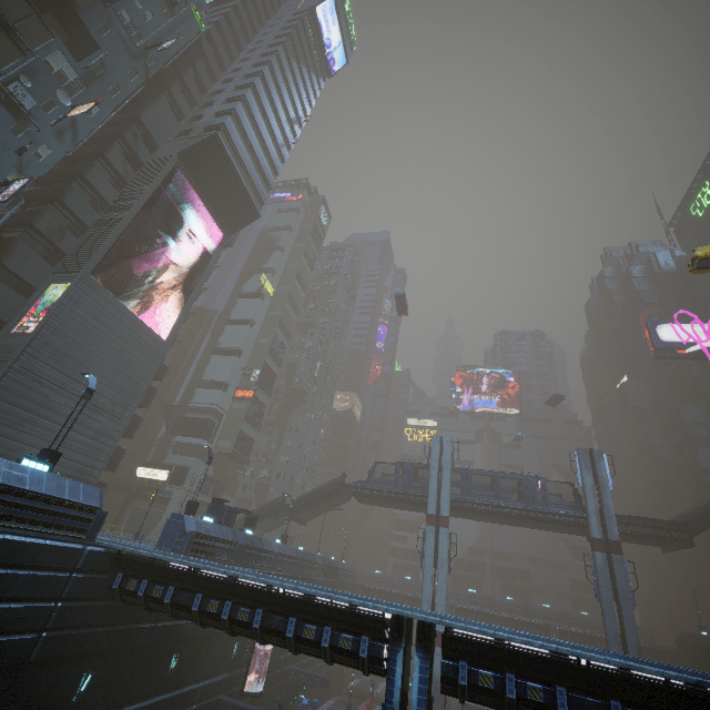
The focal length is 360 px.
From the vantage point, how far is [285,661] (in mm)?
31016

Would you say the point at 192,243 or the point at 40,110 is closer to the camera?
the point at 40,110

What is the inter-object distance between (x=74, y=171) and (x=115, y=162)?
3515 mm

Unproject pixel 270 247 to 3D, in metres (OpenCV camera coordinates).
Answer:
(-16.69, -21.05, 69.81)

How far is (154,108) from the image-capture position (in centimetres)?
3375

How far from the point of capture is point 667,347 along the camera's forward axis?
5031 centimetres

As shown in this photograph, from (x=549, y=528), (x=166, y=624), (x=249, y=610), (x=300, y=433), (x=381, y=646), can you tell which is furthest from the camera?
(x=300, y=433)

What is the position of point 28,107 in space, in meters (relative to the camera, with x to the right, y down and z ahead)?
(-20.69, -15.70, 22.48)

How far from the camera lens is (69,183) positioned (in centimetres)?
2661

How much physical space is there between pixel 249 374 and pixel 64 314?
111 ft

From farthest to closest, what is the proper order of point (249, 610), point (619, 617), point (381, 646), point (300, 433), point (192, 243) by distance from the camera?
point (300, 433)
point (192, 243)
point (619, 617)
point (249, 610)
point (381, 646)

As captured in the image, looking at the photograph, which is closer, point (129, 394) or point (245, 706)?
point (245, 706)

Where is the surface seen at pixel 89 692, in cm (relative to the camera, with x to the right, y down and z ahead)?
(-1101, 1400, 1471)

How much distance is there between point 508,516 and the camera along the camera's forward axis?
34562mm

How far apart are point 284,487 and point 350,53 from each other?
76.0 meters

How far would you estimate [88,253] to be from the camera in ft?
84.9

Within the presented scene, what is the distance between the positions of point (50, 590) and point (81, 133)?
29347mm

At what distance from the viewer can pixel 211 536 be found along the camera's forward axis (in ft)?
73.0

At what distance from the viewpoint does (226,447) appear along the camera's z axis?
165ft

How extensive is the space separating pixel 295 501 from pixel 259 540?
12.3m

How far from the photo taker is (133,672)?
16.8 meters

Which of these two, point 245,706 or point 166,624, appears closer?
point 166,624

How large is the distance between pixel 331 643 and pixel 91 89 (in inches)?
1500
